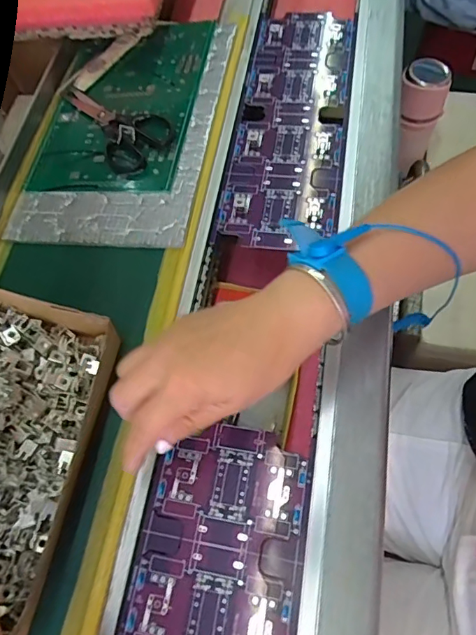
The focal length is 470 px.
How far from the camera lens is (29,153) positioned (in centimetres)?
49.3

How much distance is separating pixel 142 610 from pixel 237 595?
0.063m

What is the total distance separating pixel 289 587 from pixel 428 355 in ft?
1.267

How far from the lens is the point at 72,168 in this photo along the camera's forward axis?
47.0cm

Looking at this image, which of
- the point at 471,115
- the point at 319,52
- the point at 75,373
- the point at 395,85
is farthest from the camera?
the point at 471,115

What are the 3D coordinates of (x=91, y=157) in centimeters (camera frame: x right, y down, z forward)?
(-14.6, -15.8, 47.0)

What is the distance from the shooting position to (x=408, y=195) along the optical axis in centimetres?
34.5

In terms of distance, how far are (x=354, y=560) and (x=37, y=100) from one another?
0.541 metres

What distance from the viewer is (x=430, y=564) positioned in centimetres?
49.1

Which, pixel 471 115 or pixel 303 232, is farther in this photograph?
pixel 471 115

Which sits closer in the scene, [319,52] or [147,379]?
[147,379]

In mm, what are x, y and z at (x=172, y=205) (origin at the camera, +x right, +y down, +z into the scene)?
(-59, -100, 427)

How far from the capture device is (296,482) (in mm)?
334

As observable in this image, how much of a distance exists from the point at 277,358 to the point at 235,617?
17.4 cm

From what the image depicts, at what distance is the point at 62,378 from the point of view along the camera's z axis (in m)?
0.345

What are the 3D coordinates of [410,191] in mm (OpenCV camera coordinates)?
(124, -90, 344)

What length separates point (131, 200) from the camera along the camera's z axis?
43.8 cm

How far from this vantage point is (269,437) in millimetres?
349

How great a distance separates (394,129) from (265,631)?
426 mm

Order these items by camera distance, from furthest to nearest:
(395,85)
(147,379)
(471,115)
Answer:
(471,115), (395,85), (147,379)

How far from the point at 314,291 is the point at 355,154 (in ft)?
0.723

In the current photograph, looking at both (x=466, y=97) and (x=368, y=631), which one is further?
(x=466, y=97)

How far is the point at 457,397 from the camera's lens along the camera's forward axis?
0.483 metres
